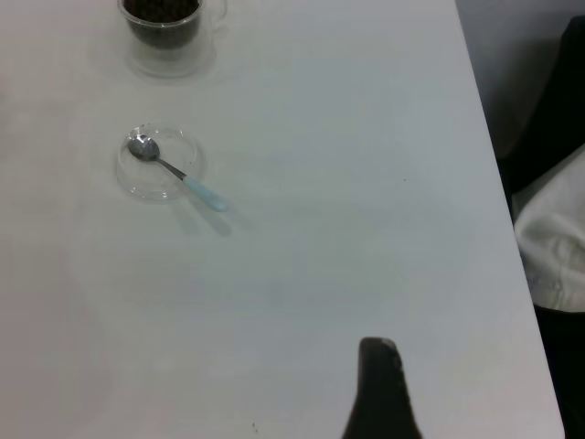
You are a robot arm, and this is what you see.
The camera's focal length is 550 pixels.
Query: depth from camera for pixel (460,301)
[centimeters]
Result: About 50.6 centimeters.
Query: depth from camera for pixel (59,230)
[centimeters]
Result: About 51.4 centimeters.
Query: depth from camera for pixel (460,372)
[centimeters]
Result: About 47.3 centimeters.
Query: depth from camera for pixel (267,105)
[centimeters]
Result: About 60.8 centimeters.
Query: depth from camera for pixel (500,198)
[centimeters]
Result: About 56.6 centimeters.
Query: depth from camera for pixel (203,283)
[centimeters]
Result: About 49.8 centimeters.
